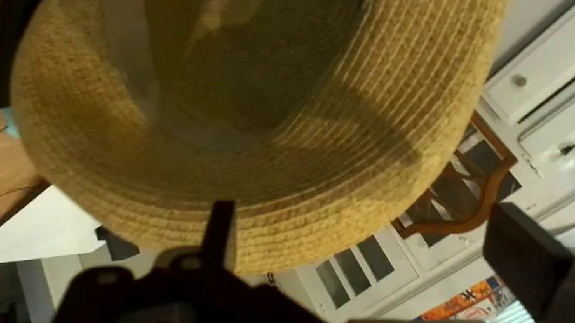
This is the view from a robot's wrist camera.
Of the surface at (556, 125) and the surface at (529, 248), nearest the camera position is the surface at (529, 248).
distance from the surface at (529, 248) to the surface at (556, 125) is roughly 212 centimetres
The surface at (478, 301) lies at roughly 208 centimetres from the camera.
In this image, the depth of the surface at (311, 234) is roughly 17 centimetres.
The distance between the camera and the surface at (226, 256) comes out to 13 centimetres.
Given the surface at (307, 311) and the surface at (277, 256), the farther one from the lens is the surface at (277, 256).
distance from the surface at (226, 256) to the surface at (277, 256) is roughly 5 centimetres
